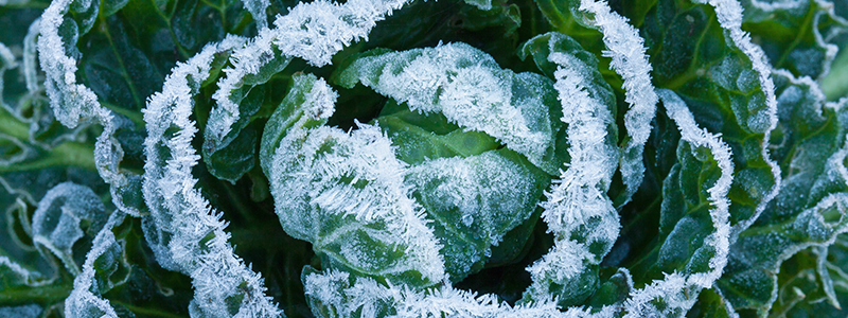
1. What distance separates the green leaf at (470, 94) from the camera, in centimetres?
About 29.6 centimetres.
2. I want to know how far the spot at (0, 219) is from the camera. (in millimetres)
About 389 millimetres.
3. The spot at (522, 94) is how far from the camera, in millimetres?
About 307 millimetres.
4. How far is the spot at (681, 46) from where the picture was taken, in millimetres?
About 333 millimetres.
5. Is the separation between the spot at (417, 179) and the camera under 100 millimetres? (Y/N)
N.
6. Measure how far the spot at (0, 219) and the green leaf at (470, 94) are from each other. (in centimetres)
About 18.9 centimetres.
